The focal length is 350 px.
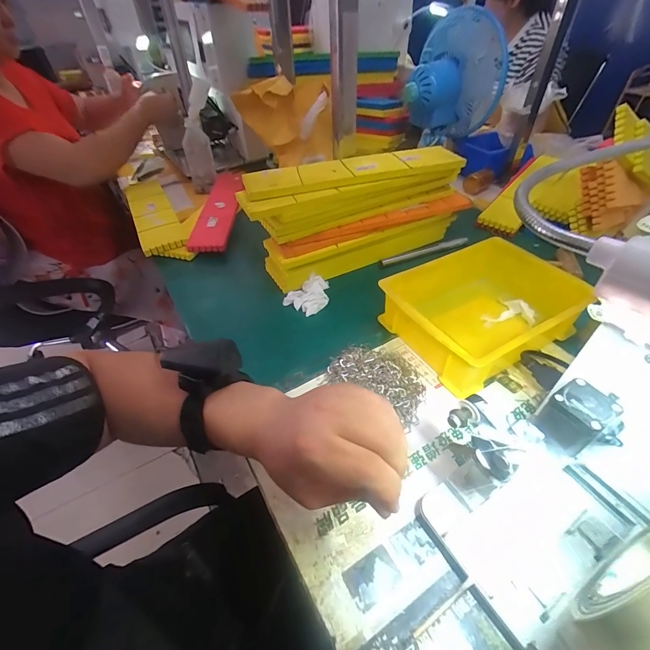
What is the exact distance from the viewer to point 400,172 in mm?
529

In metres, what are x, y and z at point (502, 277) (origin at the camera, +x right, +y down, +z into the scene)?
(0.295, -0.079, 0.572)

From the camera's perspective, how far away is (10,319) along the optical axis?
3.151 ft

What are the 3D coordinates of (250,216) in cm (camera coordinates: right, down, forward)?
(-10.2, -14.9, 47.2)

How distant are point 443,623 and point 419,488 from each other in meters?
0.104

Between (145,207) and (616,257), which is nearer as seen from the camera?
(616,257)

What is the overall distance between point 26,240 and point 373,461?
1100mm

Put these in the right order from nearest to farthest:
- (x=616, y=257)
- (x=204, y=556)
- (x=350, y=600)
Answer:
(x=616, y=257) < (x=350, y=600) < (x=204, y=556)

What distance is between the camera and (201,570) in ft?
1.433

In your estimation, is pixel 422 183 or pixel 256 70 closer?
pixel 422 183

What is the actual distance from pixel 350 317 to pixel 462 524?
0.310 m

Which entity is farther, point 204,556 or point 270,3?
point 270,3

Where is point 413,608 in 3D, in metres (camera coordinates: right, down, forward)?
(0.072, 0.230, 0.280)

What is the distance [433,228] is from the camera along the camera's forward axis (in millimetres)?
652

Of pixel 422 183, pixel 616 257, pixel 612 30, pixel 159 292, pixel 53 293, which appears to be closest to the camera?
pixel 616 257

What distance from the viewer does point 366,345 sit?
0.486 metres

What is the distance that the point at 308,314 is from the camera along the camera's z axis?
1.748ft

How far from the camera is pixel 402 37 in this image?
3.104 feet

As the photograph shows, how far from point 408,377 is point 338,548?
0.684 ft

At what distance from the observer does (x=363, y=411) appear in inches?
9.00

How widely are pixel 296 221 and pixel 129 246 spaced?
73.6cm

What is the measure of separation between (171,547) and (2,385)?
327mm

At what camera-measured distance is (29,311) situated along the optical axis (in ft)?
3.157
